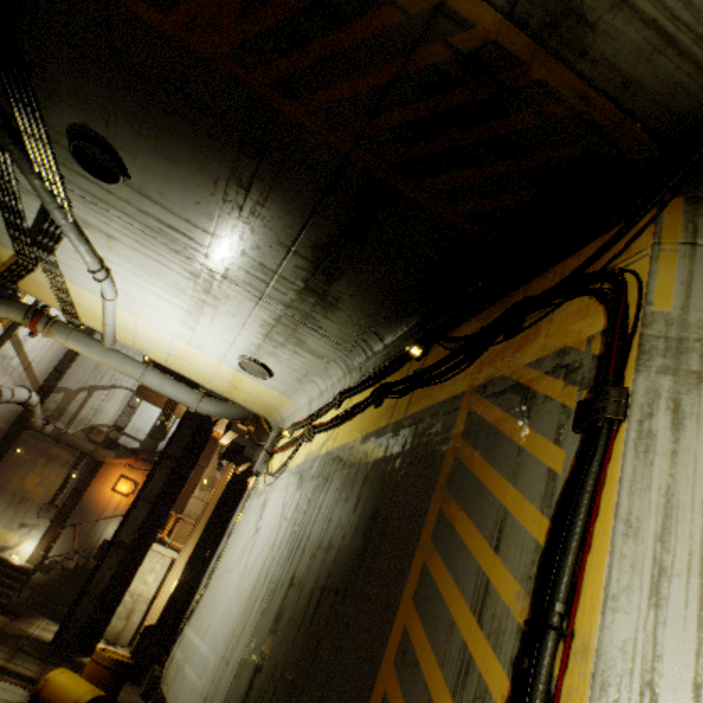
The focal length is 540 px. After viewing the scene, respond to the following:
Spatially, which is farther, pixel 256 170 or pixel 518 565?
pixel 256 170

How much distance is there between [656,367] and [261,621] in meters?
6.32

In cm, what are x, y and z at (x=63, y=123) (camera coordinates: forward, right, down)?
(716, -379, -300)

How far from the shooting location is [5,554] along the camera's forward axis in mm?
21497

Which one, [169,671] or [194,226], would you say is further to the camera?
[169,671]

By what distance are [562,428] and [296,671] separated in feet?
12.8

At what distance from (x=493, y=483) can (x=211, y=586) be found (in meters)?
9.55

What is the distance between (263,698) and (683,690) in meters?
4.95

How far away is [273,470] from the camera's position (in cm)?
1215

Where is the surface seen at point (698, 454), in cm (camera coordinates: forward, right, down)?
(291, 191, 57)

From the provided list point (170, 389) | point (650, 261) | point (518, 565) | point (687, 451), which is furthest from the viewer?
point (170, 389)

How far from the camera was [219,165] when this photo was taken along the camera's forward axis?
6692 millimetres

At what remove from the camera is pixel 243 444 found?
1736 cm

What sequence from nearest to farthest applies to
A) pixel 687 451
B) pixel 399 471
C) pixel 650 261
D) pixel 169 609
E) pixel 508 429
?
pixel 687 451
pixel 650 261
pixel 508 429
pixel 399 471
pixel 169 609

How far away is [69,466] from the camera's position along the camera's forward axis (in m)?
23.2

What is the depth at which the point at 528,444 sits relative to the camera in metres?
3.95

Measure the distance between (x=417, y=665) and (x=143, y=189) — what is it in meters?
6.90

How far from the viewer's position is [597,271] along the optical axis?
13.6ft

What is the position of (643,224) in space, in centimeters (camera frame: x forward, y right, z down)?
(405, 225, -97)

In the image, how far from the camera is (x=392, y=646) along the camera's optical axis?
423cm

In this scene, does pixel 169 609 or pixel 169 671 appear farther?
pixel 169 609

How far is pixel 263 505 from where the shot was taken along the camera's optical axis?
11.2m

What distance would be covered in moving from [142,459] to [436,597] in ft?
74.7
